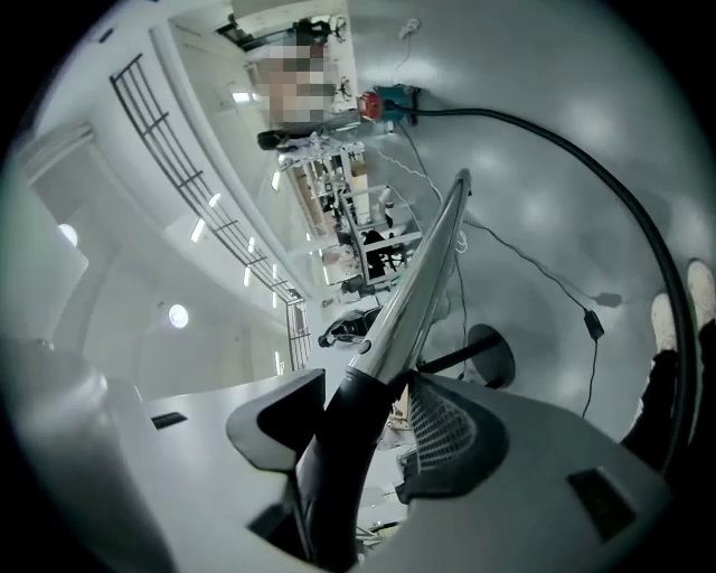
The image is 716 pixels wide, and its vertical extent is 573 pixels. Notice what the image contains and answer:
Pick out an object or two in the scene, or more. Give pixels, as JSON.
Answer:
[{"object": "red vacuum cleaner", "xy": [385, 103]}, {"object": "black cuff", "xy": [337, 481]}, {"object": "metal wand", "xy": [420, 279]}, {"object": "hose", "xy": [609, 180]}]

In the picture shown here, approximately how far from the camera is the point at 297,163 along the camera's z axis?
268.2 cm

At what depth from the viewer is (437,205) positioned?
4.591 feet

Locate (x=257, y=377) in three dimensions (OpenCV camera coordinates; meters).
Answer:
(-4.541, 3.789, 6.154)

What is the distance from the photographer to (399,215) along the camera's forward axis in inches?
78.02

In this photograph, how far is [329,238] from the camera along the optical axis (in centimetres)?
452.0

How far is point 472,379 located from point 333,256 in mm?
2550

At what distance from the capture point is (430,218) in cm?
159.4

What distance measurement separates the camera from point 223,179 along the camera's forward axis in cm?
224.2

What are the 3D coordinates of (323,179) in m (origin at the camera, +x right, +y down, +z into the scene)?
(-0.815, -2.307, 3.119)

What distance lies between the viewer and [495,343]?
3.676ft

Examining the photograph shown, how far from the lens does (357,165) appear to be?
122.38 inches
